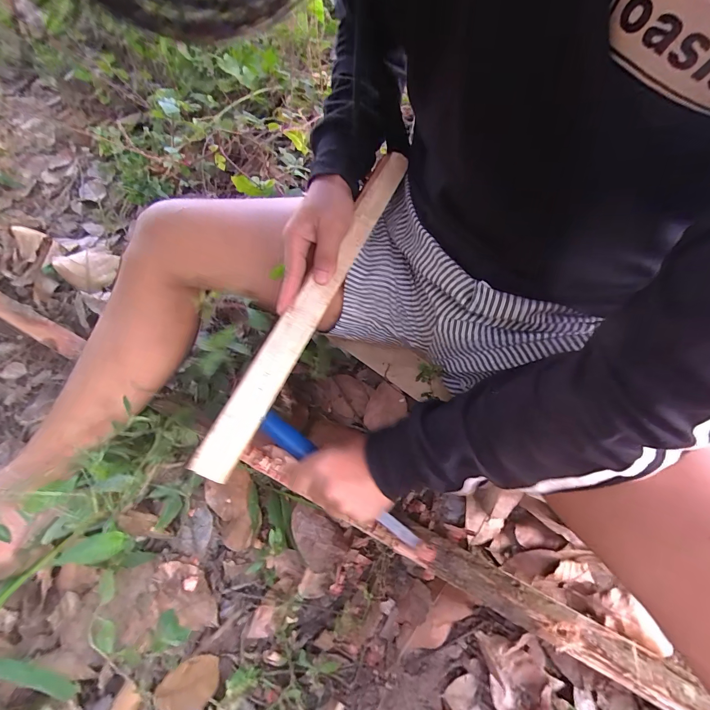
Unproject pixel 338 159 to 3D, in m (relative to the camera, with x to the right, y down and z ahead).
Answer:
(-0.016, -0.194, 0.342)

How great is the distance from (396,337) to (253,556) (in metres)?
0.306

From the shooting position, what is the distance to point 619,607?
0.342 metres

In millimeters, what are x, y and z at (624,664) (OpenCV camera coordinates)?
(240, 276, 308)

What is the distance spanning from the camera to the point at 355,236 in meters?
0.363

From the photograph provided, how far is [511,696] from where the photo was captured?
327 mm

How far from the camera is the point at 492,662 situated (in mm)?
338

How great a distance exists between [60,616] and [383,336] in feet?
1.439

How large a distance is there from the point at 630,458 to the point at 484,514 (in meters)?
0.193

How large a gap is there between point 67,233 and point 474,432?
35.89 inches

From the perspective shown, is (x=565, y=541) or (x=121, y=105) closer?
(x=565, y=541)

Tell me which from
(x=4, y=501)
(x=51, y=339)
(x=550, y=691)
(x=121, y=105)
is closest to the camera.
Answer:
(x=550, y=691)

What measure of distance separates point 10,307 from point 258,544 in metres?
0.590

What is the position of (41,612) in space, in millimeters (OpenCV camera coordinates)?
(-326, 268, 360)

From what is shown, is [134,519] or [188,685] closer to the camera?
[188,685]

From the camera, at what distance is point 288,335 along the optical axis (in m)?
0.357

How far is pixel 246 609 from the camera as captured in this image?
0.367 meters

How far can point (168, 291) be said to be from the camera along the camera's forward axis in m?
0.417

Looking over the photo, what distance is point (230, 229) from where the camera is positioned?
0.450 metres

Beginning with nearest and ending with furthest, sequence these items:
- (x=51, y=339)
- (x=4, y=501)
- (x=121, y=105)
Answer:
(x=4, y=501)
(x=51, y=339)
(x=121, y=105)

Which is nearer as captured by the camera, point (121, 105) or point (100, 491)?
point (100, 491)

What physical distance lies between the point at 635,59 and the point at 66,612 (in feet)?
1.960

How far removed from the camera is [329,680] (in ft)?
1.087
